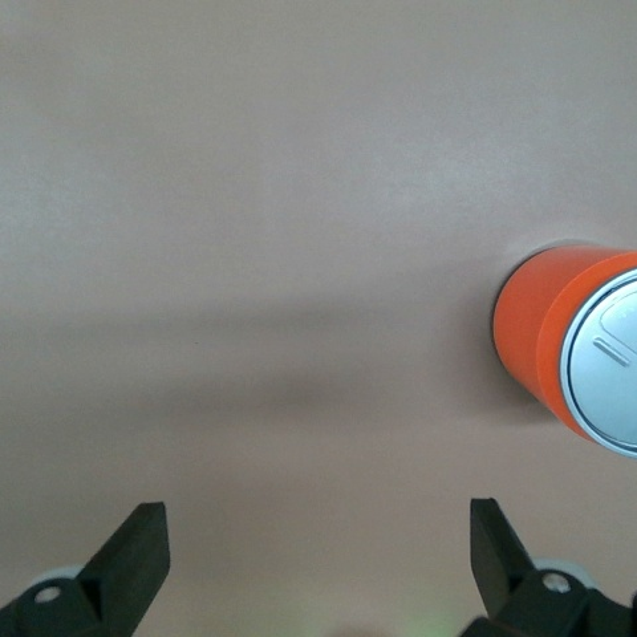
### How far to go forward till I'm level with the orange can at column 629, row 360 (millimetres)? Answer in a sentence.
Depth-wise, along the approach, the orange can at column 629, row 360 lies in front of the fingers by 251 mm.

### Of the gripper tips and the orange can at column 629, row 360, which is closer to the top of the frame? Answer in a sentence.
The orange can at column 629, row 360 is nearer the top of the frame than the gripper tips.

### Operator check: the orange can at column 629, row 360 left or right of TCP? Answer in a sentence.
Aligning the TCP with the orange can at column 629, row 360 requires a shift to the right.

